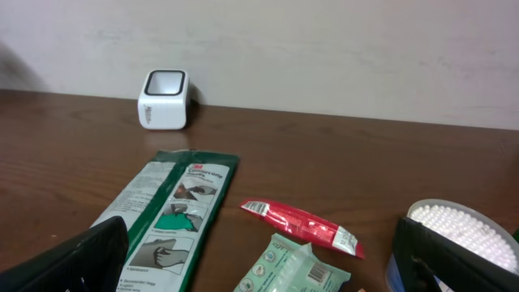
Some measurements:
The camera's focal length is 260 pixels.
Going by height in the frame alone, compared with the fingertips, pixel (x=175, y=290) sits lower.
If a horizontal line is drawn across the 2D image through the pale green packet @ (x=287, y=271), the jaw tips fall above it.
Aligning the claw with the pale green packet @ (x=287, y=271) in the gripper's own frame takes 27 millimetres to the right and 130 millimetres down.
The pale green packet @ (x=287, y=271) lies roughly 163 millimetres from the fingertips.
